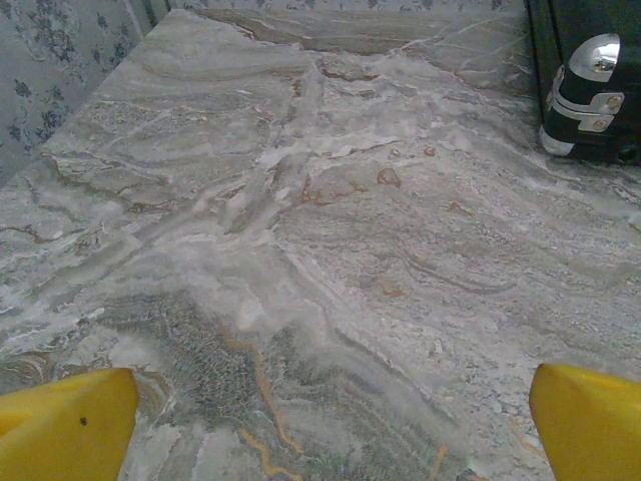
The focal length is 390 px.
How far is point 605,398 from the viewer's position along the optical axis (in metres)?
0.071

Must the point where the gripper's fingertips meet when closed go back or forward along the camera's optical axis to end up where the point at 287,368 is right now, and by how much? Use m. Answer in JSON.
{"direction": "forward", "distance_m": 0.068}

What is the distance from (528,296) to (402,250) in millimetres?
60

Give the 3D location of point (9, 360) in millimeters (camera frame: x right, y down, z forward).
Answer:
(-139, 52, 171)

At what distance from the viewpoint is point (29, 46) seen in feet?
0.973

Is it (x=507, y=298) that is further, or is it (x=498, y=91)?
(x=498, y=91)

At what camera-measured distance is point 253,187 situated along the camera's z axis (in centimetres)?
22.7

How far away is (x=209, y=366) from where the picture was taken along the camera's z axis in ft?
0.536

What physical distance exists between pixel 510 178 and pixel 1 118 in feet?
1.142

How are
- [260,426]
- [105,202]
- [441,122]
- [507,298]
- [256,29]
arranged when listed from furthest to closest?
1. [256,29]
2. [441,122]
3. [105,202]
4. [507,298]
5. [260,426]

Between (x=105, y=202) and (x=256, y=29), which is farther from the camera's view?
(x=256, y=29)

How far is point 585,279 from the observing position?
177 mm

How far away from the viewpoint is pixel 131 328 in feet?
0.579

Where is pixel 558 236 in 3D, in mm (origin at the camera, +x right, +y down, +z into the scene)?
(115, -2, 192)

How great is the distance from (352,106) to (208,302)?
0.165 meters

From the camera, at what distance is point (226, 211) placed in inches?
8.52

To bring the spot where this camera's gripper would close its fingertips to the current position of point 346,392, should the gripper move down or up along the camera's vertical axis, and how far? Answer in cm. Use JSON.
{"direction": "down", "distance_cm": 2.4}

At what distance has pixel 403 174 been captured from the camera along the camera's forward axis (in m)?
0.225

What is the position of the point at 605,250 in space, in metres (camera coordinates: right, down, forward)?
(0.134, 0.004, 0.186)

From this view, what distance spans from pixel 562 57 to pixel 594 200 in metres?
0.077

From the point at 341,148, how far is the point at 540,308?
141 mm

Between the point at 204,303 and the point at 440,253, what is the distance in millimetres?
114

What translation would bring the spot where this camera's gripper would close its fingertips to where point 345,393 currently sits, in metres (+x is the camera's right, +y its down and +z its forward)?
(0.006, 0.024, 0.060)

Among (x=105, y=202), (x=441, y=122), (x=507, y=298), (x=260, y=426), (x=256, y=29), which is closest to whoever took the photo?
(x=260, y=426)

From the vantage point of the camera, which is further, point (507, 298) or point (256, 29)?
point (256, 29)

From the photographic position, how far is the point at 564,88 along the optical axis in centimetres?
19.5

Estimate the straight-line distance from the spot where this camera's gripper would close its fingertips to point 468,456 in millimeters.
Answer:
77
